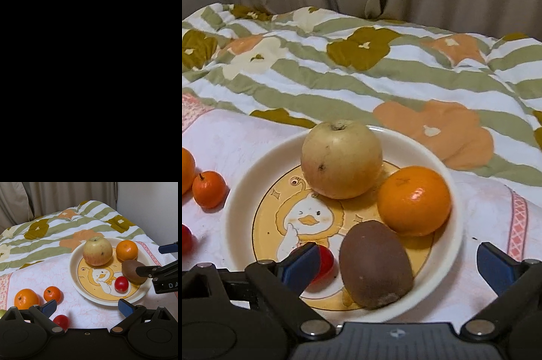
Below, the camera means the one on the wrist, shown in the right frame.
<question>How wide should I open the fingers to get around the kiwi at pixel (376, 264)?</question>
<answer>About 48 millimetres</answer>
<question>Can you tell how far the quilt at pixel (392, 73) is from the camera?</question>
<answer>About 747 millimetres</answer>
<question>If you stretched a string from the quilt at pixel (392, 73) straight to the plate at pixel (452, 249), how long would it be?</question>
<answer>About 654 millimetres</answer>
